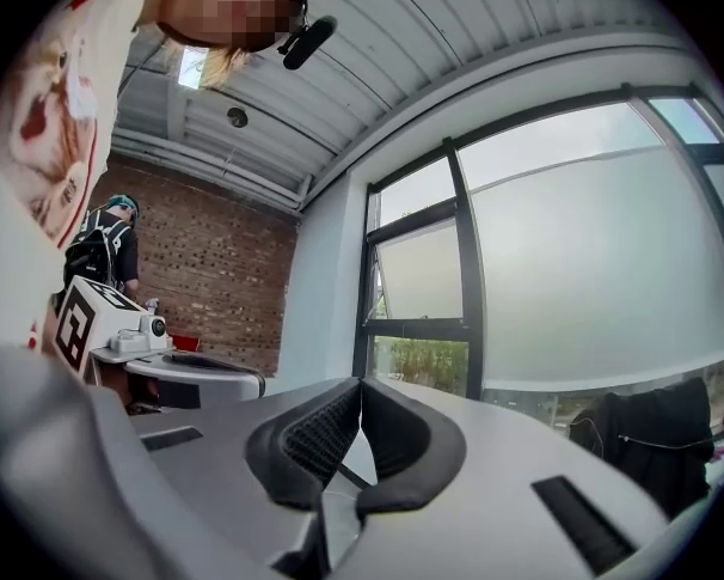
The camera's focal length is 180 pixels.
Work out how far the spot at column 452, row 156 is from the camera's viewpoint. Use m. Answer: 1.22 m
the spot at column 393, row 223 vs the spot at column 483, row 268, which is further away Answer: The spot at column 393, row 223
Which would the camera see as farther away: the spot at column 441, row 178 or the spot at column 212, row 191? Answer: The spot at column 212, row 191
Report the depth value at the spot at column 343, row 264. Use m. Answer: 1.53 m
